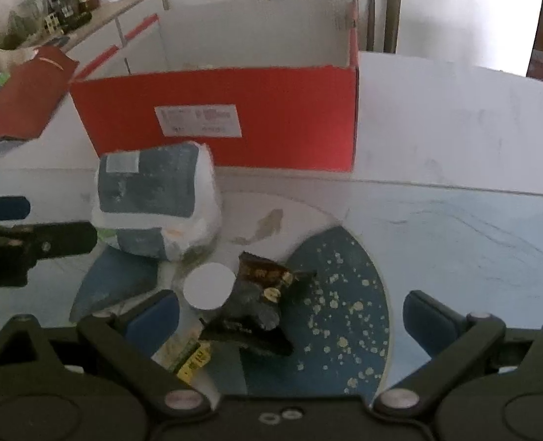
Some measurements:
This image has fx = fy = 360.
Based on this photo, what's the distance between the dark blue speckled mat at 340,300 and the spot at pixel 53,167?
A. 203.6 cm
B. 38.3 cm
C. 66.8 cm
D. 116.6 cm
B. 38.3 cm
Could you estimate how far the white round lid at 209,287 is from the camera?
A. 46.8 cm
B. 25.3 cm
B. 25.3 cm
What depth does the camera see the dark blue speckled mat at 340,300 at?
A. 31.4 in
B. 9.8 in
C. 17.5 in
B. 9.8 in
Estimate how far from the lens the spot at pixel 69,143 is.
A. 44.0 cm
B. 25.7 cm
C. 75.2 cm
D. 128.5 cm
A. 44.0 cm
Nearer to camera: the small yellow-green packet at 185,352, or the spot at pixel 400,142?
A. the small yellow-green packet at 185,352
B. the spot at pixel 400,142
A. the small yellow-green packet at 185,352
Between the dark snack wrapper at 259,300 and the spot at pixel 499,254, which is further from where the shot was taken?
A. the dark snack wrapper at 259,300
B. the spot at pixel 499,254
B. the spot at pixel 499,254
